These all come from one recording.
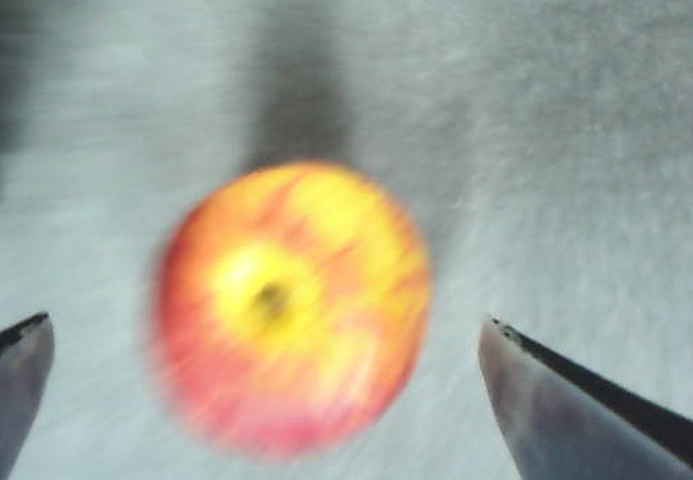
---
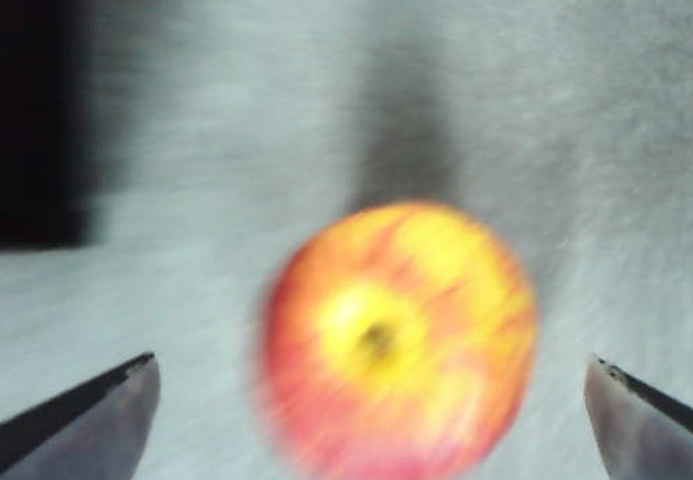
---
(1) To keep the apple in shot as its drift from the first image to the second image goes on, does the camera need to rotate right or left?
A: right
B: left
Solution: A
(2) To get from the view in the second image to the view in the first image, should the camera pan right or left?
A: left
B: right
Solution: B
